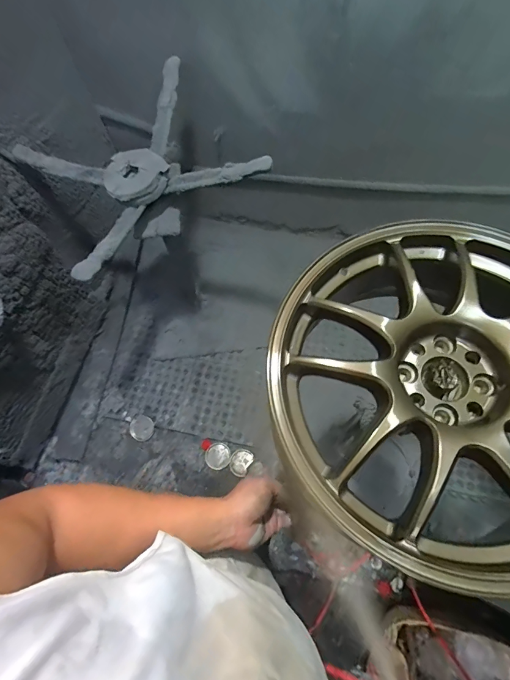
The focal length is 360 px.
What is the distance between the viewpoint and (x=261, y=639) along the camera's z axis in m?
0.31

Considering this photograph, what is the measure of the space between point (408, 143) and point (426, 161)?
5.09 inches

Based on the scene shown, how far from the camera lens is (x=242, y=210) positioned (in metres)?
1.81

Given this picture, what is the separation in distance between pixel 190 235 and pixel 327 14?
1.02m

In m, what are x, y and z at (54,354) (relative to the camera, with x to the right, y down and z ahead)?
(-0.752, 0.054, 1.349)

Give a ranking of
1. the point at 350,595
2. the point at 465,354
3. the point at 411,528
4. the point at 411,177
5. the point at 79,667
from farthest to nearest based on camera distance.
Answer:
the point at 411,177
the point at 350,595
the point at 465,354
the point at 411,528
the point at 79,667

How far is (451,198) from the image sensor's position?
1.74 metres

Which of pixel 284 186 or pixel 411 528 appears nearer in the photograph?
pixel 411 528

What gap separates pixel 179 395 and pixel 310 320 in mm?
1098

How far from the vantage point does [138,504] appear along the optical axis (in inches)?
17.20

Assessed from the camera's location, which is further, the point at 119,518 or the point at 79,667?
the point at 119,518

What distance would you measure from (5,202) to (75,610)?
1.17m

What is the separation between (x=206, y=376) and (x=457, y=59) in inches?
60.83

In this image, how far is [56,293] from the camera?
128.9cm

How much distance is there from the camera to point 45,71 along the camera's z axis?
1.11m

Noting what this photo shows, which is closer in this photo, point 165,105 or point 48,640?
point 48,640

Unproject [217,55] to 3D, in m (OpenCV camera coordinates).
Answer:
(-0.129, -0.978, 1.238)

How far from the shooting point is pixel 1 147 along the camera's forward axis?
1007 millimetres

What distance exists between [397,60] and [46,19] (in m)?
1.19

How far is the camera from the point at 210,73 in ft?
4.15

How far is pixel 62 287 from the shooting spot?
51.81 inches

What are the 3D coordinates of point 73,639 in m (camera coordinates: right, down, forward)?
(-0.099, 0.163, 0.197)

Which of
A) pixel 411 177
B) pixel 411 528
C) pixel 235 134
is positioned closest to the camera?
pixel 411 528
